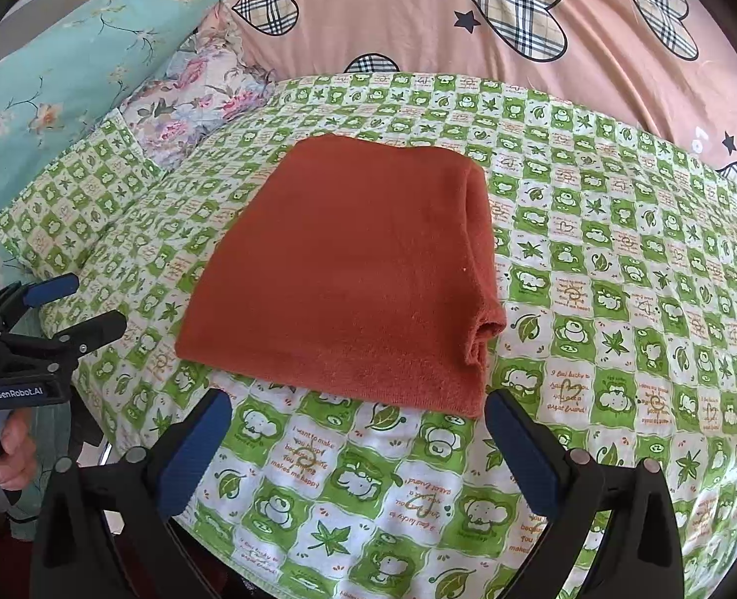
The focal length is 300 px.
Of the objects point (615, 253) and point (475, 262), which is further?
point (615, 253)

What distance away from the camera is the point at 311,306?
205 millimetres

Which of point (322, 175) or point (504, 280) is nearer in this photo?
point (504, 280)

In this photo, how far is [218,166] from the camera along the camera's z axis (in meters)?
0.44

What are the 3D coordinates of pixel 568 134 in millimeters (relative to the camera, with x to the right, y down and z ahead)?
(313, -256, 344)

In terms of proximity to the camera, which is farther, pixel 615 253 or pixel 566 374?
pixel 615 253

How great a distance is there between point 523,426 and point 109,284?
46.8cm

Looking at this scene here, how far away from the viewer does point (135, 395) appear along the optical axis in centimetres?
20.6

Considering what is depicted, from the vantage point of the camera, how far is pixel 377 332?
191 mm

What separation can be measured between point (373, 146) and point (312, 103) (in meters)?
0.28

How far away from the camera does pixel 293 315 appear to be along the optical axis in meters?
0.20

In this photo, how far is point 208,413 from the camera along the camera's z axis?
0.295ft

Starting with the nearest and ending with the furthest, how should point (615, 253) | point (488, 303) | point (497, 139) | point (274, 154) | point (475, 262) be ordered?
point (488, 303), point (475, 262), point (615, 253), point (497, 139), point (274, 154)

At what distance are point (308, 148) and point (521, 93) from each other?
1.161ft

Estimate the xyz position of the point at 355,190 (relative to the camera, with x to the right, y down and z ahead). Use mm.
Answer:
(-12, -103, 274)

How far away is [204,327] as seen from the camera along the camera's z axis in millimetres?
214

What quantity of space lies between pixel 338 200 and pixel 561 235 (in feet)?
0.76

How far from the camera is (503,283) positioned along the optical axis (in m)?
0.24

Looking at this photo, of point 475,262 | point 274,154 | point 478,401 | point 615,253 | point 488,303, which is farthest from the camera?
point 274,154

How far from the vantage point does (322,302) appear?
206 millimetres

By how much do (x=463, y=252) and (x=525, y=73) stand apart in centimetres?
41.5

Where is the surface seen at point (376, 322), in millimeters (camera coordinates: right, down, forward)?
(5, 15, 196)

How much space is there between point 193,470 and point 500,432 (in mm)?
106
